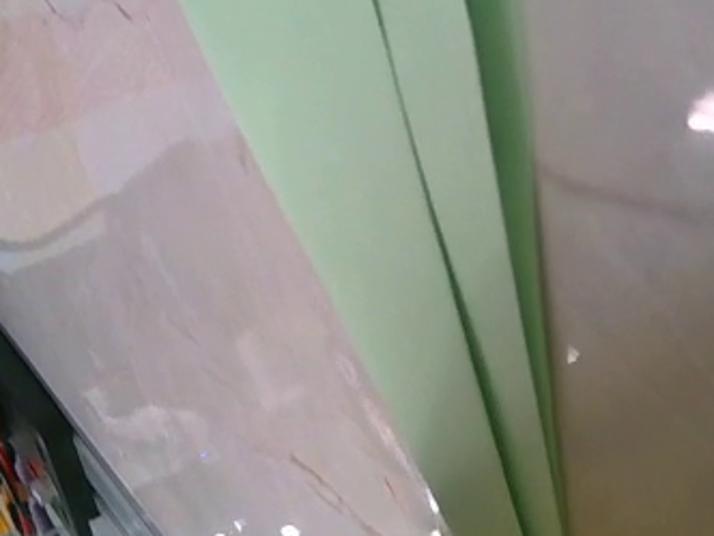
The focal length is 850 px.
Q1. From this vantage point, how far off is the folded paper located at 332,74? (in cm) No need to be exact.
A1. 7 cm.

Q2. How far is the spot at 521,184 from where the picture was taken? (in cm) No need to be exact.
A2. 6 cm.

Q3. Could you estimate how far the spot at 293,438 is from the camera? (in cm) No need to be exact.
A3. 12 cm.

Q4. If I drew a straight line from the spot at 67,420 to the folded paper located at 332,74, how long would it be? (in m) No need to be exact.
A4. 0.25 m.

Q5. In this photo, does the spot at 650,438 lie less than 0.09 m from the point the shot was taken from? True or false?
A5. True.

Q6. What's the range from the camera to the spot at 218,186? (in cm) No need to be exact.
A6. 11 cm.

